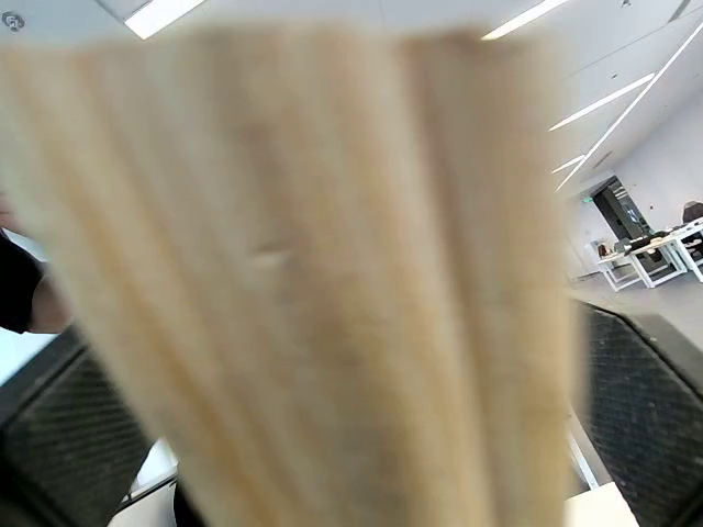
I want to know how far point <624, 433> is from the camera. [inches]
Maybe 2.6 in.
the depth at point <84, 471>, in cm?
5.5 cm.
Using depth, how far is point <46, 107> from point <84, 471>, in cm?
Around 5.7 cm, point to point.
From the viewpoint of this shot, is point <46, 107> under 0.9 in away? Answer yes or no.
no
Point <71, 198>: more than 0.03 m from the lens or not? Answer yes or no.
yes
